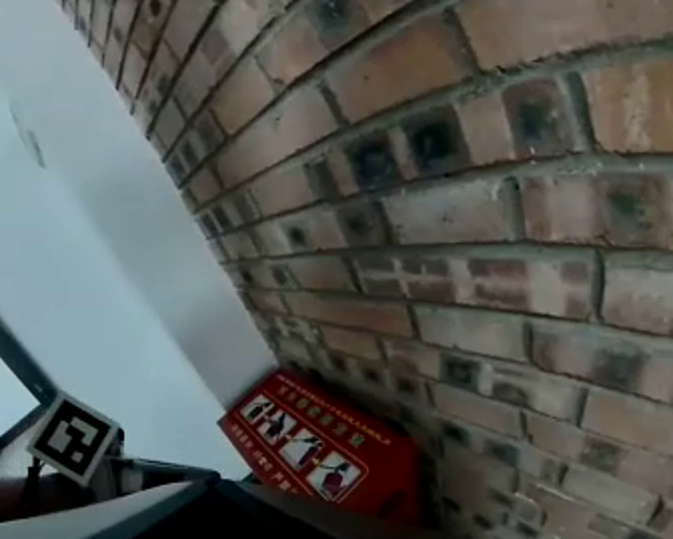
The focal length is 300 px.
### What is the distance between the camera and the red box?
16.9 inches.

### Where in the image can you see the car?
I don't see the car anywhere in the frame.

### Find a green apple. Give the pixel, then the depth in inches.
I can't find the green apple in this picture.

